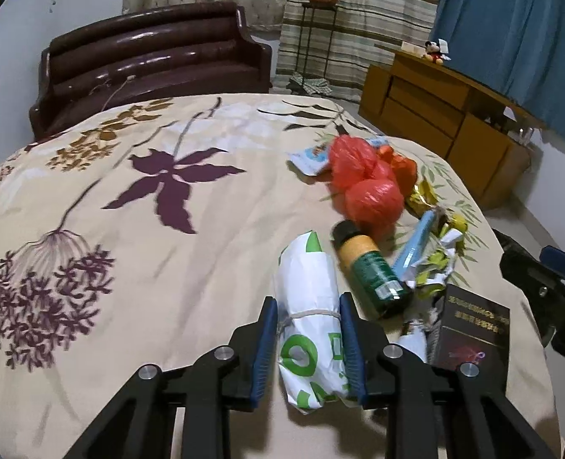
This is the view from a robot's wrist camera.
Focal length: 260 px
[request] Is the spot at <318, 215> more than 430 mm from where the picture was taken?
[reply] no
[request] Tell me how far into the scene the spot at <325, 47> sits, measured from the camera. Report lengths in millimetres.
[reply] around 1876 mm
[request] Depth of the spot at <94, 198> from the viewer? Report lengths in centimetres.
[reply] around 19.3 cm
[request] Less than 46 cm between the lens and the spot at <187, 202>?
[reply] yes
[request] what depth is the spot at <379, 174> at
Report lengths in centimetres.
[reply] around 17.6 cm
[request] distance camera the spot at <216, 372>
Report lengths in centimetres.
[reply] around 6.6 cm
